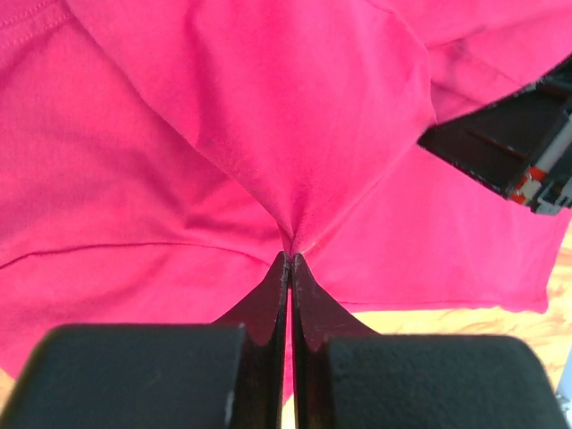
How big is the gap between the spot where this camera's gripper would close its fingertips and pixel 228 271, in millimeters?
94

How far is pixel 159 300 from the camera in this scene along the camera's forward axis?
8.44 inches

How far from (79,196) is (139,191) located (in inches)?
1.15

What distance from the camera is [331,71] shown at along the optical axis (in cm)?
20.8

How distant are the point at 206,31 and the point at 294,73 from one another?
52mm

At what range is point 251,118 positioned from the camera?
0.193m

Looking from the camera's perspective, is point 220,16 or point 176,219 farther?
point 176,219

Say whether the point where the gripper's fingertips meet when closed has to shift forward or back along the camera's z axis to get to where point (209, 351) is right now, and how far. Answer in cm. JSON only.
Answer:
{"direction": "back", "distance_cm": 11.7}

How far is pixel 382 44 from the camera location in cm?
22.8

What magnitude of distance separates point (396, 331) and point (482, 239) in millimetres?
135

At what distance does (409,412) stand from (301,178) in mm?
174

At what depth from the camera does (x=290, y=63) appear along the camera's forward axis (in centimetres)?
19.8

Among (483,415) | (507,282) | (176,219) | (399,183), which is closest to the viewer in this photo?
(483,415)

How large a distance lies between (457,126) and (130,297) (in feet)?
0.771

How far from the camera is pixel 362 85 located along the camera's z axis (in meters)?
0.217

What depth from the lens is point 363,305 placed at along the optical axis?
11.86 inches

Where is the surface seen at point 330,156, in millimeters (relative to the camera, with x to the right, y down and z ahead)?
(23, -36, 210)

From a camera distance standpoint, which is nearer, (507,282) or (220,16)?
(220,16)

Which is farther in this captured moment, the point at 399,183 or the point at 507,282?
the point at 507,282

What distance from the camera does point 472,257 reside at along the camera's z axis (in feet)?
1.184

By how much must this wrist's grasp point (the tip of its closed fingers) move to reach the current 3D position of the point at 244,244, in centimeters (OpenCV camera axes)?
(-3.1, -0.2, 8.3)

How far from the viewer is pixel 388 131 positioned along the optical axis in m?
0.227

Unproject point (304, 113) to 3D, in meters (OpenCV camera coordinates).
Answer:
(0.007, -0.061, 0.205)

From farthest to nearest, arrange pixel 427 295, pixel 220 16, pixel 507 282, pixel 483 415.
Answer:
pixel 507 282 → pixel 427 295 → pixel 220 16 → pixel 483 415

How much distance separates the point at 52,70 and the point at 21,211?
0.229 feet

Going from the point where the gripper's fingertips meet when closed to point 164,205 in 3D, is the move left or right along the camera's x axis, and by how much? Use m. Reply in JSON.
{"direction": "left", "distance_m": 0.073}

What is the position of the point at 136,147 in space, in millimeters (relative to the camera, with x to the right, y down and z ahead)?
(-85, -38, 189)
